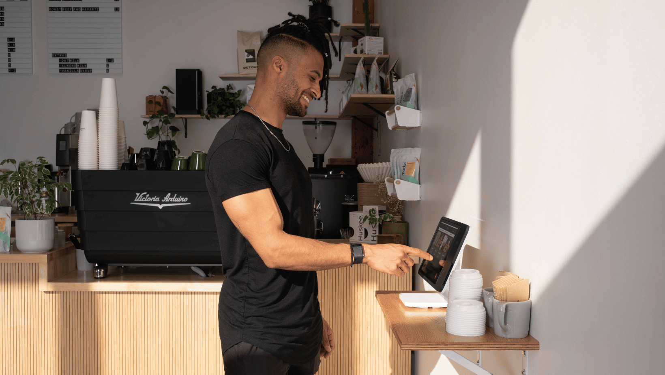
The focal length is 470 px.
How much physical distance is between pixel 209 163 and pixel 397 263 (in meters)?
0.53

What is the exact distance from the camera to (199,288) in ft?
6.48

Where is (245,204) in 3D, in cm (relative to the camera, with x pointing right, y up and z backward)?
(-20, -4, -107)

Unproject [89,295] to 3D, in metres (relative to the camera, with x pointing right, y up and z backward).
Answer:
(-1.03, -0.46, -1.98)

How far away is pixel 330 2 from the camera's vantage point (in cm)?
440

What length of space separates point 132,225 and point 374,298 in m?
1.07

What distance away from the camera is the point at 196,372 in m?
2.05

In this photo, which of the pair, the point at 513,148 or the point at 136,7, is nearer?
the point at 513,148

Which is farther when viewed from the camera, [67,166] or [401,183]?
[67,166]

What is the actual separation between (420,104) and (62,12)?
4.02 metres

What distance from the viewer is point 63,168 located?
421cm

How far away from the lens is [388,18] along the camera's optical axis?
3.16 metres

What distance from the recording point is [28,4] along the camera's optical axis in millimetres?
4449

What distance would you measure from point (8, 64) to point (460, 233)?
15.9ft

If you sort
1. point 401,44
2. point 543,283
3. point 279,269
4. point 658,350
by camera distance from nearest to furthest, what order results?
point 658,350 < point 543,283 < point 279,269 < point 401,44

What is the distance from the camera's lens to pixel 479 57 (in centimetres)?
134

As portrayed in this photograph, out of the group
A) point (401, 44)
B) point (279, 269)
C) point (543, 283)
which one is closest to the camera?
point (543, 283)

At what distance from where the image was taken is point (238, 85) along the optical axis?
14.5ft

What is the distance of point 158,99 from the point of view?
430 centimetres

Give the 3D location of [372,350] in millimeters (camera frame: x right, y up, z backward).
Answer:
(180, -741, -2131)

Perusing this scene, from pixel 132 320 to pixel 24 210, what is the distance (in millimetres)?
638

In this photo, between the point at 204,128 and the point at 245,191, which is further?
the point at 204,128

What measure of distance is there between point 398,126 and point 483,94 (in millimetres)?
806
